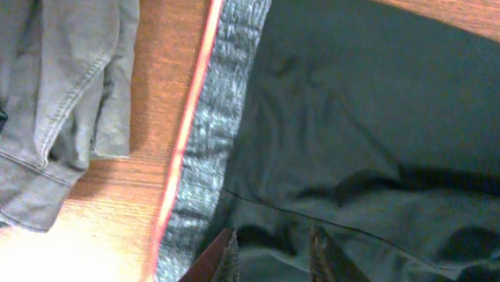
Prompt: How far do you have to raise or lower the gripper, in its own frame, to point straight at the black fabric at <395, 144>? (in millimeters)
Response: Move the gripper 47 mm down.

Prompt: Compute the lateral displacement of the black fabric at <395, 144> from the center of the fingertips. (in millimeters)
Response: 110 mm right, more or less.

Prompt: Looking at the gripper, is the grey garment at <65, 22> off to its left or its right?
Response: Left.

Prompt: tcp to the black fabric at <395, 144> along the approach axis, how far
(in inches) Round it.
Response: I'd say 6 in.

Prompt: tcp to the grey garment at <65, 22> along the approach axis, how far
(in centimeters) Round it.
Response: About 13 cm, forward only.

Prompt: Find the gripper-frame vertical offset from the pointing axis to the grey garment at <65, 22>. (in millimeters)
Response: Shift 60 mm up.

